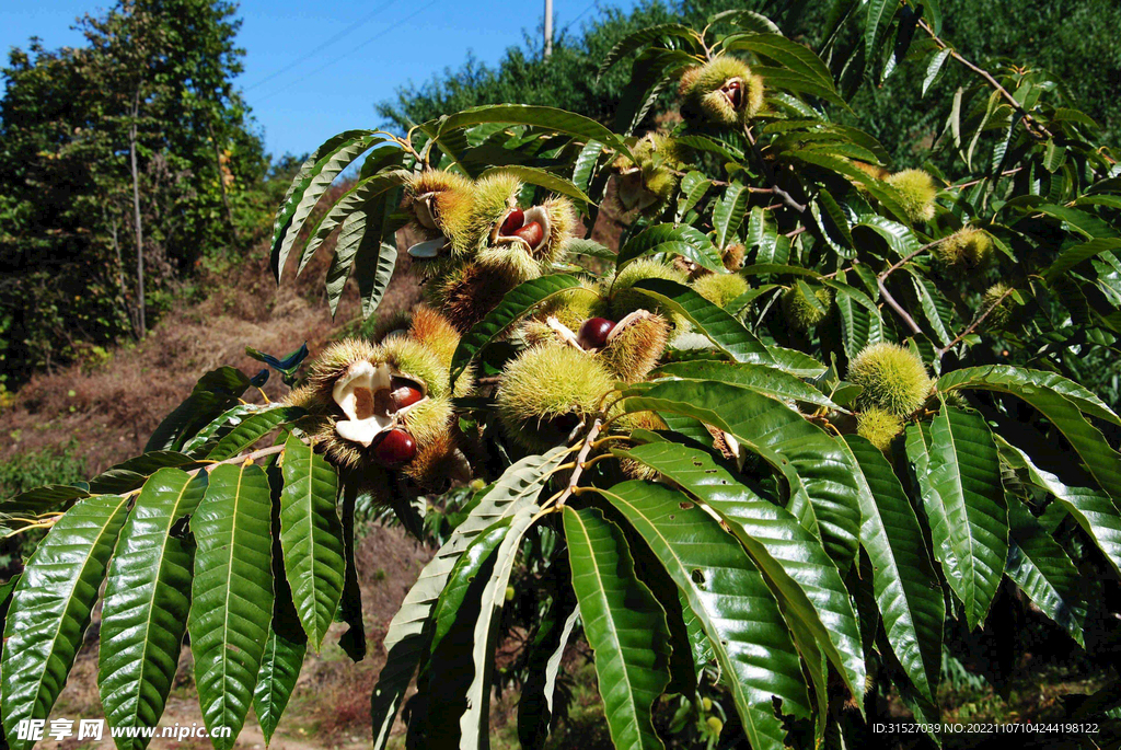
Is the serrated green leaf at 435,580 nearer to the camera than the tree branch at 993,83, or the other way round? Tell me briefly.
Looks like the serrated green leaf.

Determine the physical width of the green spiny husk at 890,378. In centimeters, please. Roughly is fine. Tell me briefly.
It measures about 6 cm.

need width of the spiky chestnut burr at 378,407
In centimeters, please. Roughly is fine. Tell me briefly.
I'd estimate 10 cm.

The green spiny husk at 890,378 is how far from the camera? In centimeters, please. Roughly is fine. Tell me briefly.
It's roughly 57 cm from the lens.

